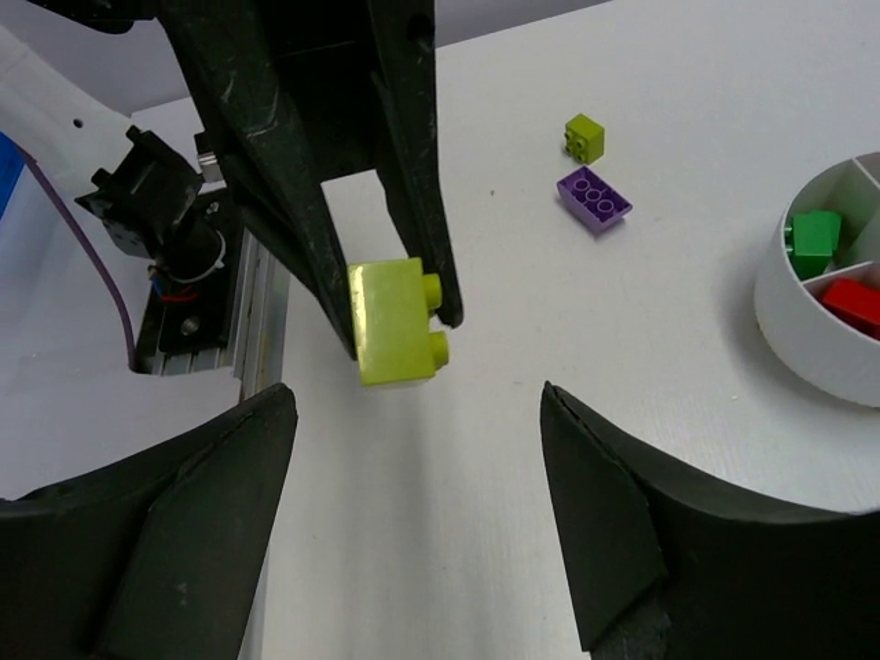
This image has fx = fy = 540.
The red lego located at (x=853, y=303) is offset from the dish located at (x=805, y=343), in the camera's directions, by 0.8 cm to the right, 2.3 cm up and 2.9 cm back.
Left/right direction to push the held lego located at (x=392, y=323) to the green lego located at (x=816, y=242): right.
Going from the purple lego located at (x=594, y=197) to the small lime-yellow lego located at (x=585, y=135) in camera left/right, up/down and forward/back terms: 0.4 cm to the left, 6.0 cm up and 1.7 cm forward.
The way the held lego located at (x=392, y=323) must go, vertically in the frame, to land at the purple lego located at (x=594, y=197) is up.
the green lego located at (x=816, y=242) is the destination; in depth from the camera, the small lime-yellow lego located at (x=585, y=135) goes closer
